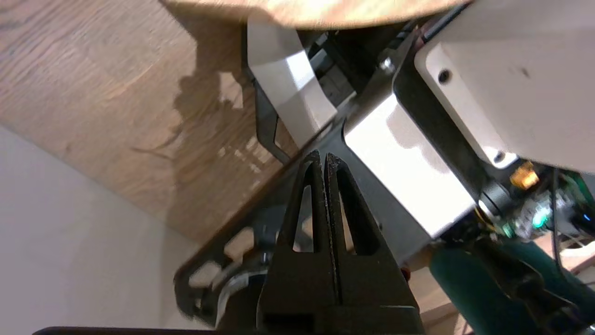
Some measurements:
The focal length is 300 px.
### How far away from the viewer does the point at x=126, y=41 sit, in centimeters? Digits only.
60.1

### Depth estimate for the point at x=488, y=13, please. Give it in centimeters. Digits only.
20.8

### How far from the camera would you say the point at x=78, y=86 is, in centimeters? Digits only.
60.5

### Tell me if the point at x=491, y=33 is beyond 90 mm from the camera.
Yes.

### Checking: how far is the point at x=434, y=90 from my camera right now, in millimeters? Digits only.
247

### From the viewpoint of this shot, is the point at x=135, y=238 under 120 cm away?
Yes.

